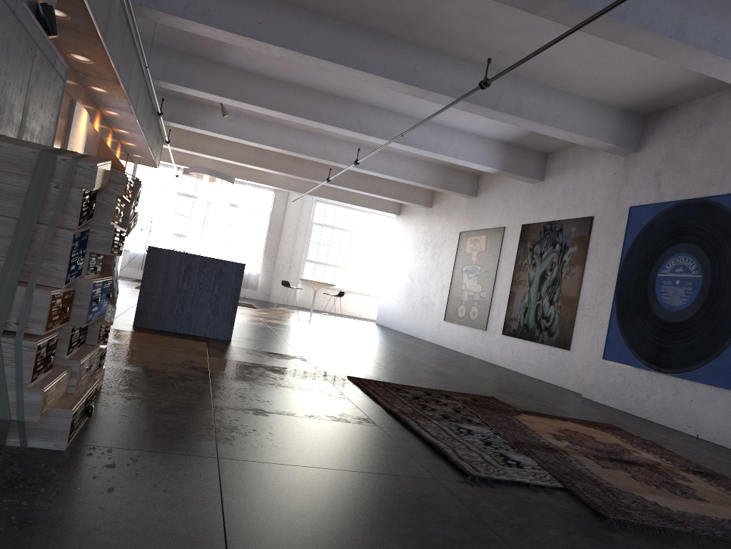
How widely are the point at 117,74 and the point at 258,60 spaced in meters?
2.90

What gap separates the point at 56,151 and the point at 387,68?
5.48m

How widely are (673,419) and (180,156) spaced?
15.0 m

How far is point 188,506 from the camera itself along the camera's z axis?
2283 millimetres

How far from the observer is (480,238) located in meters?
13.7

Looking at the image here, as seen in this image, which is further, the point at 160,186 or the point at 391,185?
the point at 160,186

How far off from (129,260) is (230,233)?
3268 mm

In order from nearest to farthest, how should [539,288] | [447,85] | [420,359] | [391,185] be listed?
1. [447,85]
2. [420,359]
3. [539,288]
4. [391,185]

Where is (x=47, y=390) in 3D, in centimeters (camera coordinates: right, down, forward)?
(-134, 40, 246)

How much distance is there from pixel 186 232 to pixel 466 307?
1112 cm

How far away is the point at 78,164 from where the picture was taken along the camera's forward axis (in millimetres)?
2687

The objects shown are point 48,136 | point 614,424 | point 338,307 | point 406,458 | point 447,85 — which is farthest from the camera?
point 338,307

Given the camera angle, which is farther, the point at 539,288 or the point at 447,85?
the point at 539,288

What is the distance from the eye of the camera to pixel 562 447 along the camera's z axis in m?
4.61

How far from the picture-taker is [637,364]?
7925mm

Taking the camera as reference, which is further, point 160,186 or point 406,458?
point 160,186

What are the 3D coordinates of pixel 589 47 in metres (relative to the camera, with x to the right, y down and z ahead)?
(2.16, -2.64, 6.93)

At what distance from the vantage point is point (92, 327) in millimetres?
3466

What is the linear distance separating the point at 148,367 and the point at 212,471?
8.17 ft

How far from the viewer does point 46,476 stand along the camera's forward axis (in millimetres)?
2320

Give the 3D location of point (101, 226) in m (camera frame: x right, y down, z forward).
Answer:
(-1.40, -0.30, 3.04)

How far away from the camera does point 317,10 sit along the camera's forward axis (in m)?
7.27

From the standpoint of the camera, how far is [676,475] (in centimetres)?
432
